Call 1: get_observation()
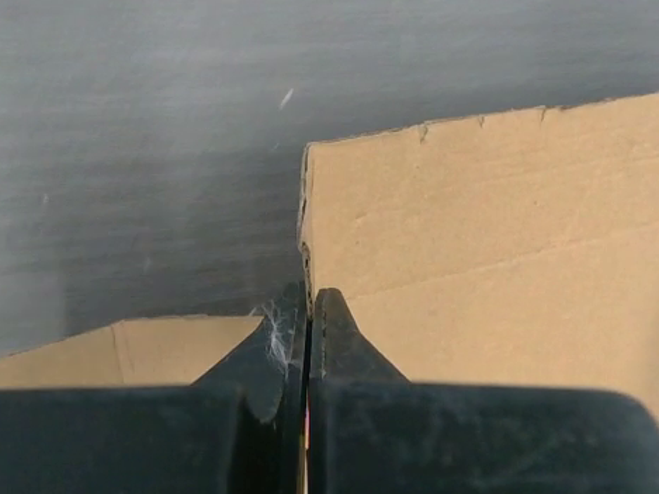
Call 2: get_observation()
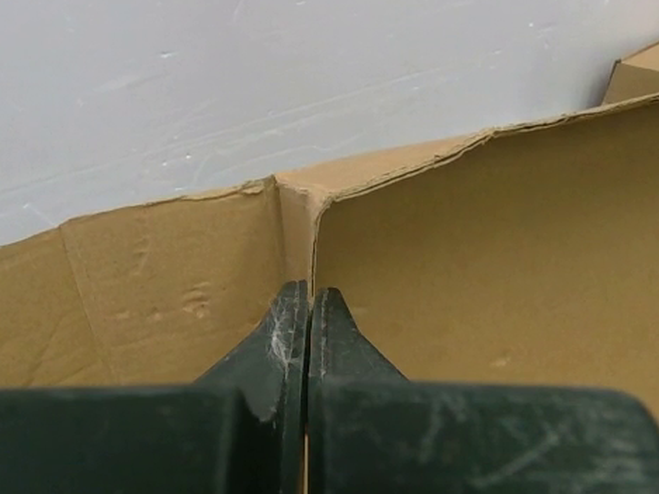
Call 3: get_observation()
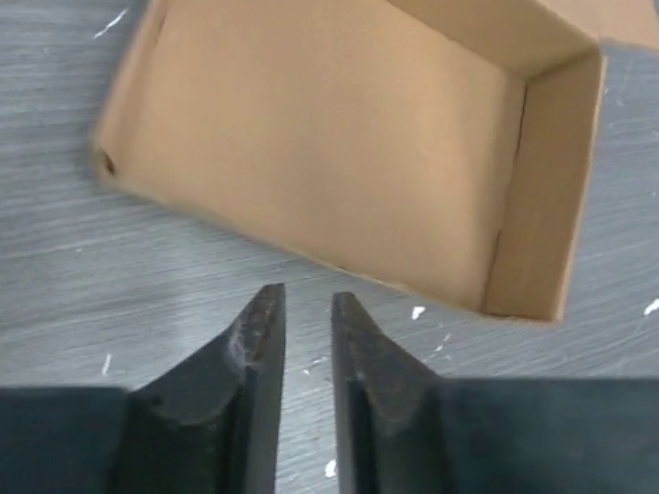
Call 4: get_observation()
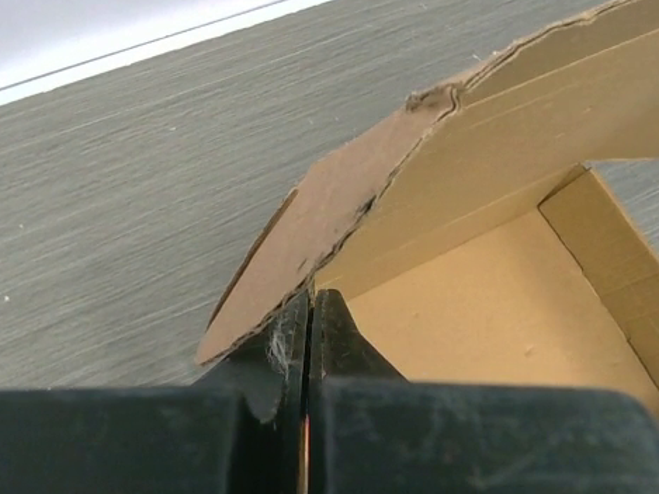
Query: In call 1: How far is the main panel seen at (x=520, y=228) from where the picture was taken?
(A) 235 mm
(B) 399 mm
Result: A
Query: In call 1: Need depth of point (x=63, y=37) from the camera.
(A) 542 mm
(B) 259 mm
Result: B
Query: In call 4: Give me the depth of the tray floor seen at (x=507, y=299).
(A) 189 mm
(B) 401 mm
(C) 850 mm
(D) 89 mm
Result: B
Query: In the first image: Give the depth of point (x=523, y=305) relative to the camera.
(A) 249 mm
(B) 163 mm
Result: A
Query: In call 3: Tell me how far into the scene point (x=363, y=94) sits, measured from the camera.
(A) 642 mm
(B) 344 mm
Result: B
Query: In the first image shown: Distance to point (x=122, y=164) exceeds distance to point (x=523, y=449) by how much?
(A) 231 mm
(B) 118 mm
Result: A
